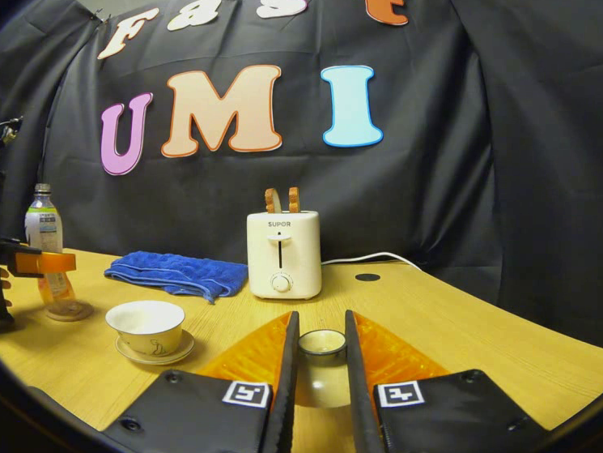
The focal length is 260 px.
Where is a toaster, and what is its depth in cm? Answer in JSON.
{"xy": [284, 254], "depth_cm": 42.6}
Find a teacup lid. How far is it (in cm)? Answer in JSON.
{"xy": [322, 344], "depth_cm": 11.3}
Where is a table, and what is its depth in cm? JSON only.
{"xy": [455, 334], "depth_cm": 26.5}
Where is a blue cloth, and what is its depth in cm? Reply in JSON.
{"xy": [176, 271], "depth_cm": 46.7}
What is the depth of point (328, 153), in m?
0.74
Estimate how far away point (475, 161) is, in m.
0.66
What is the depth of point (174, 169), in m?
0.72
